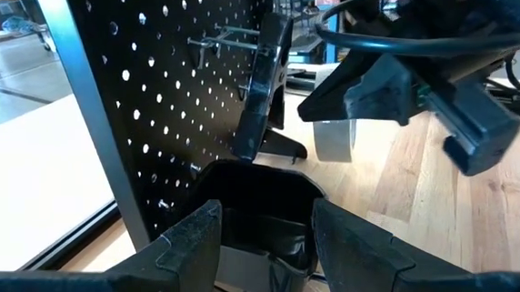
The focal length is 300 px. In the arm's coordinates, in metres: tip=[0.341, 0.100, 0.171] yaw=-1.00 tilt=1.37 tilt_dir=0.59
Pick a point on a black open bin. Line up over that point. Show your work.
Black open bin: pixel (261, 205)
Where the gripper would land: below the picture
Offset right in the picture ≈ -0.007 m
Offset up in the picture ≈ 0.136 m
Picture right, in the arm's axes = (cos(yaw), sin(yaw)) = (cos(-1.00), sin(-1.00)) = (0.540, -0.841)
Picture up, in the arm's axes = (-sin(yaw), cos(yaw)) = (0.841, 0.540)
Move = offset right * picture right + offset up * picture up = -0.007 * (0.540, -0.841) + 0.136 * (0.841, 0.540) = (0.111, 0.079) m
New position = tip + move = (0.341, 0.100) + (0.111, 0.079) = (0.452, 0.179) m
Length of the move = sqrt(0.111^2 + 0.079^2) = 0.136 m
Lined up before moving (within 0.02 m)? 0.136 >= 0.02, so no
